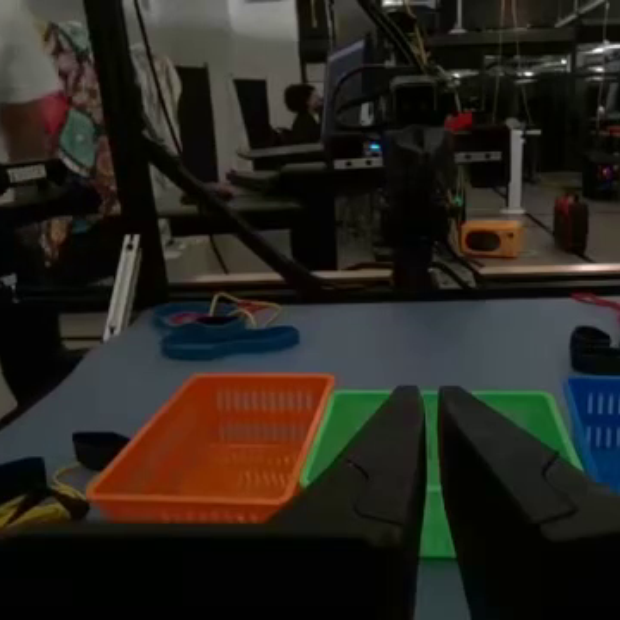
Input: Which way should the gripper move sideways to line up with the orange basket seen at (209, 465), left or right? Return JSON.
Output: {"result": "left"}
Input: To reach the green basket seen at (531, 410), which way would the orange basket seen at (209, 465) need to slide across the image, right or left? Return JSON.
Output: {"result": "right"}
